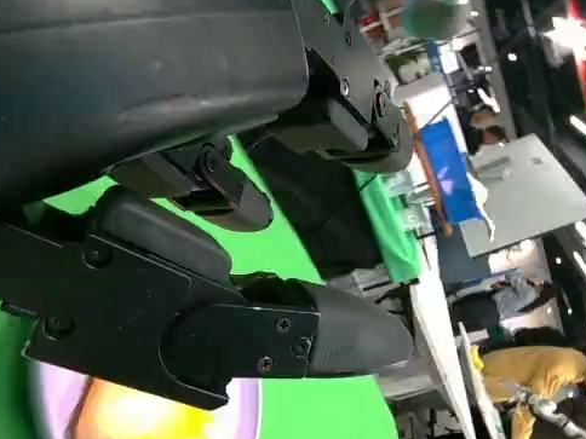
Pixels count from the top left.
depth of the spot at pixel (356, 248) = 1.0 meters.
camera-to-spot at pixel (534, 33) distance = 5.3 meters.
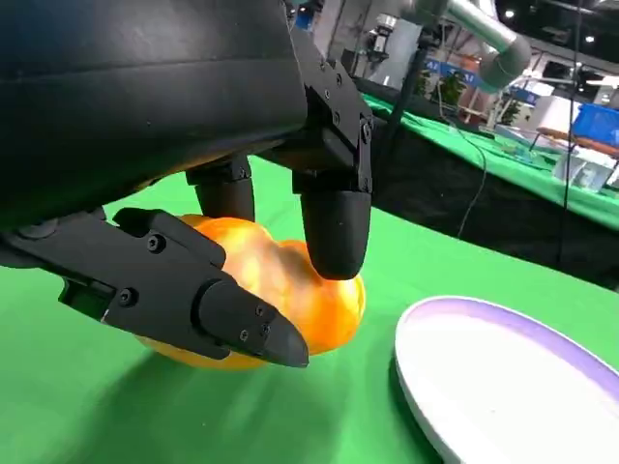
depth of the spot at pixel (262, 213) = 0.4 meters.
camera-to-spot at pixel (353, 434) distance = 0.2 meters.
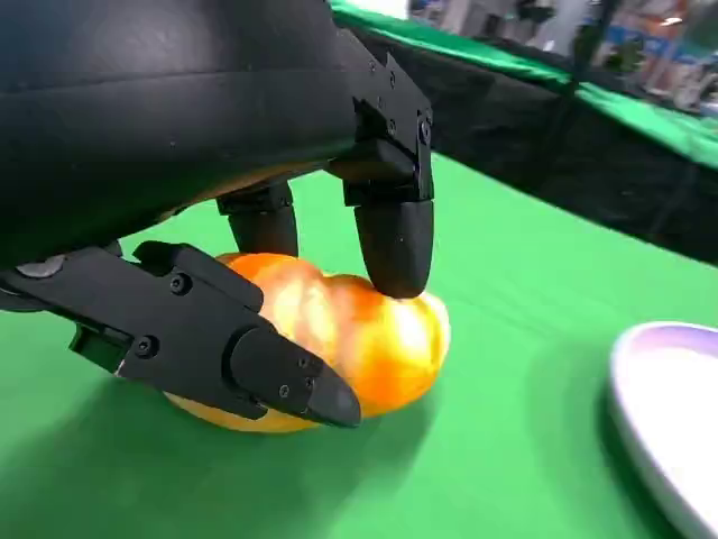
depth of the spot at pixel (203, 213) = 0.3 meters.
